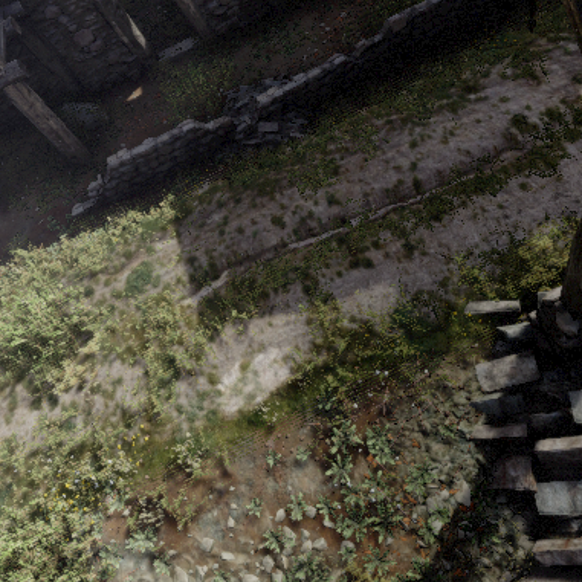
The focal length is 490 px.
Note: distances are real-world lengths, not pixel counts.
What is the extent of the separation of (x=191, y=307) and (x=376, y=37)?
583 centimetres

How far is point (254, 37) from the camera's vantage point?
10.7 metres

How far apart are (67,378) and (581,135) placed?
8717 millimetres

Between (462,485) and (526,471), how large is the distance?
735 millimetres

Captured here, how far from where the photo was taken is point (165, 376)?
24.0 feet

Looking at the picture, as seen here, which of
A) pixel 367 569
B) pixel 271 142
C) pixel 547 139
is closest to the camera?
pixel 367 569

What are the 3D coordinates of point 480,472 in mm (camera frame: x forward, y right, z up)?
(5808, 2200, -2089)

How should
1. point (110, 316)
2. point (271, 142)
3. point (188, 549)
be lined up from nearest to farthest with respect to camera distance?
point (188, 549) → point (110, 316) → point (271, 142)

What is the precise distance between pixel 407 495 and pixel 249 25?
9981 millimetres

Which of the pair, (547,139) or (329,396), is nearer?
(329,396)

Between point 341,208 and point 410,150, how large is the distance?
1.52m

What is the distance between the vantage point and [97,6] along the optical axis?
9.74 meters

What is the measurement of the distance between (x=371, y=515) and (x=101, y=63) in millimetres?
10533

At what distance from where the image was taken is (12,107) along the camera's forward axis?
36.3 feet

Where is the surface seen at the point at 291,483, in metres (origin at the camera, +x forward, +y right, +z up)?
(6.37, 0.00, -2.42)

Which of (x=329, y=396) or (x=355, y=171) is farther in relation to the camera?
(x=355, y=171)

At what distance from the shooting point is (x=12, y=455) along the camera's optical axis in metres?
7.41

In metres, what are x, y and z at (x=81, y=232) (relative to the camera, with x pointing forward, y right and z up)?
(9.17, -3.94, 1.12)

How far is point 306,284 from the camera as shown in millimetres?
7420

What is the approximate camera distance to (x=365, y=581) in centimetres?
565

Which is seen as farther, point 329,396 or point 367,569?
point 329,396

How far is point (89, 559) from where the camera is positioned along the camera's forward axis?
6.64m

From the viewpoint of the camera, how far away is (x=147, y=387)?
24.3 ft
